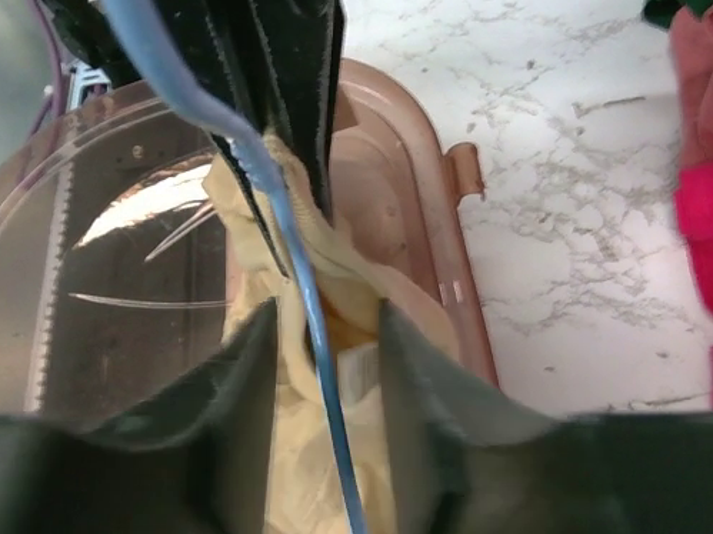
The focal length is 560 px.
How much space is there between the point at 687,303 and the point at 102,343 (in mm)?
445

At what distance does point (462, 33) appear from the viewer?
0.52m

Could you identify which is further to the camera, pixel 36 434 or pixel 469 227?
pixel 469 227

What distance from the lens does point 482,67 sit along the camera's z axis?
0.50m

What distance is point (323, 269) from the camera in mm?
148

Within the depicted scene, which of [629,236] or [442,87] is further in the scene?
[442,87]

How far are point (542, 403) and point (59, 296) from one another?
39.0 cm

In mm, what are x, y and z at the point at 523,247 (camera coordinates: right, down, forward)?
(130, -15, 439)

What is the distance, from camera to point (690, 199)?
0.41 meters

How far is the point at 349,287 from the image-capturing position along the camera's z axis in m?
0.15

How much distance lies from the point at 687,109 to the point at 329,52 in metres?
0.44

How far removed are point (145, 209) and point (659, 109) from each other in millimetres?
446

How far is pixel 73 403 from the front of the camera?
1.396ft

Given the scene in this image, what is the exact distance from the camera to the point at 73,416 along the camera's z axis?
1.383 feet

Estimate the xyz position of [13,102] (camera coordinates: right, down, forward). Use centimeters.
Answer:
(-34.8, -16.7, 54.4)

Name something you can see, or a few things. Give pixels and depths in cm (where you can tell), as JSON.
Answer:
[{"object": "shirt", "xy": [310, 469], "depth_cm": 30.7}, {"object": "light-blue wire hanger", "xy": [310, 311]}]

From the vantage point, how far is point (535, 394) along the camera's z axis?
40.1cm
